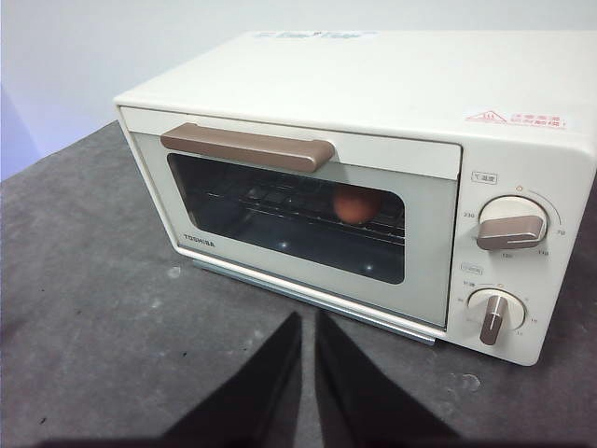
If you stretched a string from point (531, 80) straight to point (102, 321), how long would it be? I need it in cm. 43.6
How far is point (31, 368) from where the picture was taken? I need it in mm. 397
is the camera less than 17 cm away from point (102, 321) Nope
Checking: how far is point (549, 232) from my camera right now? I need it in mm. 239
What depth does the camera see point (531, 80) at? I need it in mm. 278
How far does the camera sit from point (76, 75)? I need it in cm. 101.5
